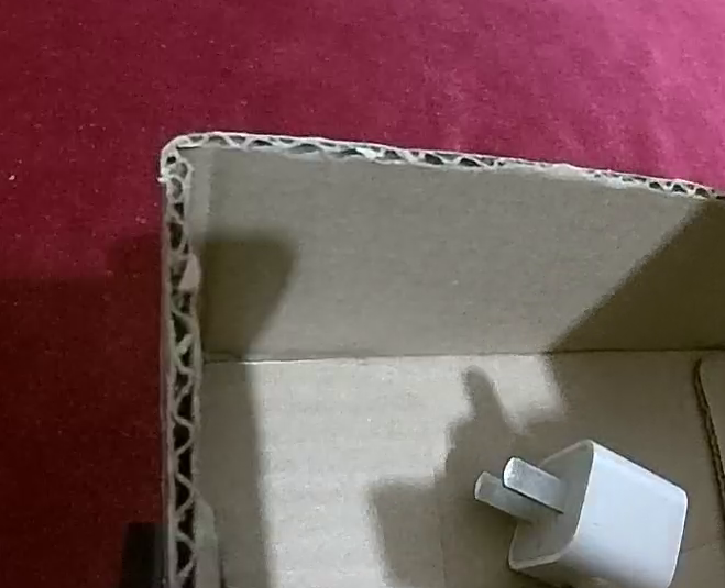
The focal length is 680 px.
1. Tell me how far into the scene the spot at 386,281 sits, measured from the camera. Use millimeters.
126mm
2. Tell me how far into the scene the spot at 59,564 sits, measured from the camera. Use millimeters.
113mm
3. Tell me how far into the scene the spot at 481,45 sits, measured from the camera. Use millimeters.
228mm
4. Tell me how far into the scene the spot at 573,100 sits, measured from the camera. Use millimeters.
228mm
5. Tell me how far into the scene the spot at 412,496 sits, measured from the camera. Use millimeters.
141mm
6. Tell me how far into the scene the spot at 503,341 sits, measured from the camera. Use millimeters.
158mm
